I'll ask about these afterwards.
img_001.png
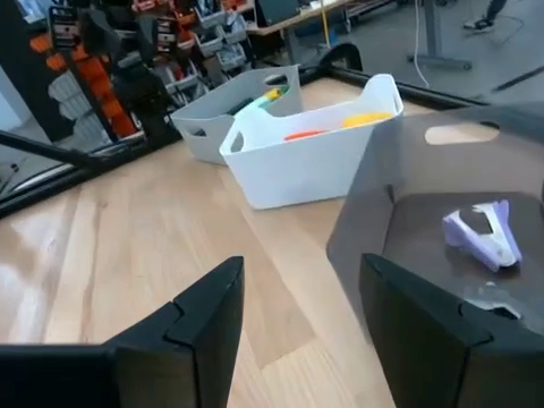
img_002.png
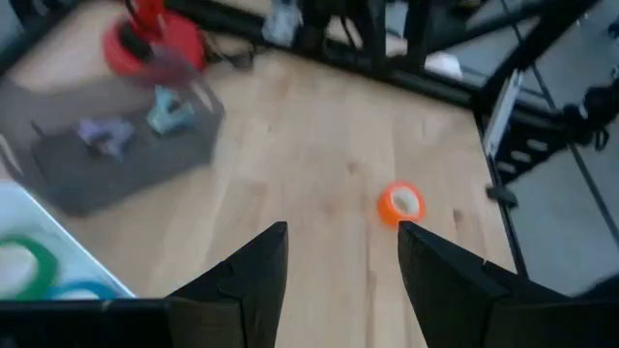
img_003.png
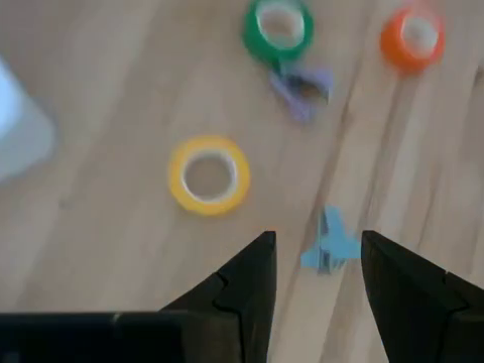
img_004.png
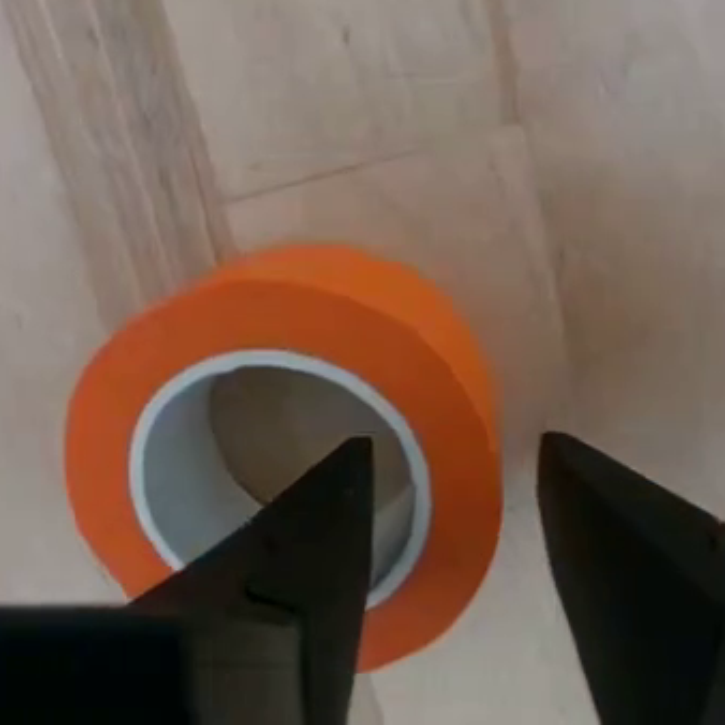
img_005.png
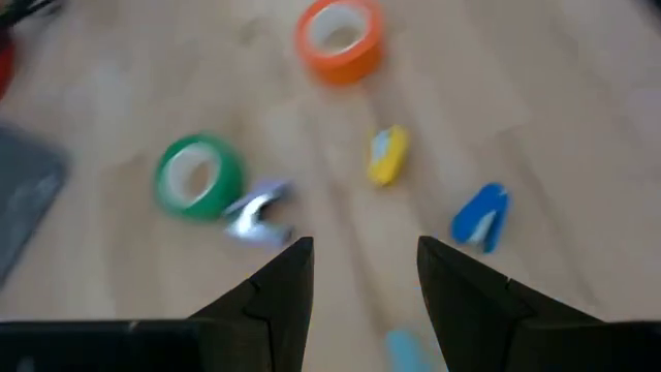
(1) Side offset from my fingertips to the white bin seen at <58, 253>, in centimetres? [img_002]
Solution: left by 24.8
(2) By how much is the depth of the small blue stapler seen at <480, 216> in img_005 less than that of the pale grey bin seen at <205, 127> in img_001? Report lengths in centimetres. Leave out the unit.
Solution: 33.8
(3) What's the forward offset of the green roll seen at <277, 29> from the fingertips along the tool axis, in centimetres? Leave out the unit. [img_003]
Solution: 22.0
